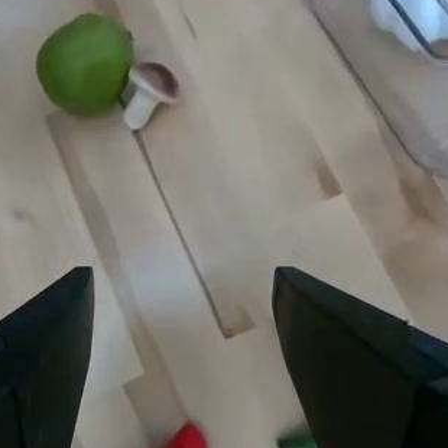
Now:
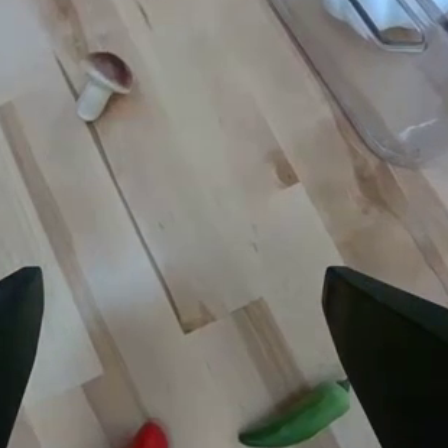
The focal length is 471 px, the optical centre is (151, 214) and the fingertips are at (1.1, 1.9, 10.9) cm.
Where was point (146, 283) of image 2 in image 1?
[188, 287]
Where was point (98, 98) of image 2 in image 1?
[146, 108]
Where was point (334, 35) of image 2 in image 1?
[381, 47]
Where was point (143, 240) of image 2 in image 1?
[186, 246]
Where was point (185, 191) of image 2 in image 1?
[228, 199]
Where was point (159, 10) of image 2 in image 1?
[205, 21]
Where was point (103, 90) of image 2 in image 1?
[150, 100]
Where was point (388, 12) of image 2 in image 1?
[437, 24]
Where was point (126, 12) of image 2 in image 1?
[172, 23]
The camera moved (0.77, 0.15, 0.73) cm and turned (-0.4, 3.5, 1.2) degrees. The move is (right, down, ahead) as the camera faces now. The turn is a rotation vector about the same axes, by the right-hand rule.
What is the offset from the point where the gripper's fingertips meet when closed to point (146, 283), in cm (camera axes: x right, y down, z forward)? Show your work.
Match in image 1: (188, 287)
Lens distortion: small
Without the rotation = (188, 287) rotated by (0.4, -3.5, -1.2) degrees = (161, 283)
Disparity in x = 161 − 146 = 15 px
Pixels from centre = 161 − 151 = 10 px
Depth = (focal length × move right − pixels from centre × move ahead) ÷ disparity = (471 × 0.77 − 10 × 0.73) ÷ 15 = (362.67 − 7.3) ÷ 15 = 355.37 ÷ 15 = 23.7 cm
Right of the camera = (x − centre x) × depth ÷ focal length = (146 − 151) × 23.7 ÷ 471 = -0.3 cm
Down from the camera = (y − centre y) × depth ÷ focal length = (283 − 214) × 23.7 ÷ 471 = 3.5 cm
Offset = (right, down, depth) − fingertips = (-0.3, 3.5, 23.7) − (1.1, 1.9, 10.9) = (-1.4, 1.6, 12.8) cm
Would the fingertips close on that exact spot? no
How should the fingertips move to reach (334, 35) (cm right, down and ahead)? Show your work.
Match in image 1: (381, 47)
Lens distortion: small
Without the rotation = (381, 47) rotated by (0.4, -3.5, -1.2) degrees = (343, 43)
Disparity in x = 343 − 334 = 9 px, too small to triangulate
Depth by eye ≈ 25.4 cm
Right of the camera = (x − centre x) × depth ÷ focal length = (334 − 151) × 25.4 ÷ 471 = 9.9 cm
Down from the camera = (y − centre y) × depth ÷ focal length = (35 − 214) × 25.4 ÷ 471 = -9.7 cm
Offset = (right, down, depth) − fingertips = (9.9, -9.7, 25.4) − (1.1, 1.9, 10.9) = (8.8, -11.6, 14.5) cm
Would the fingertips close on that exact spot? no
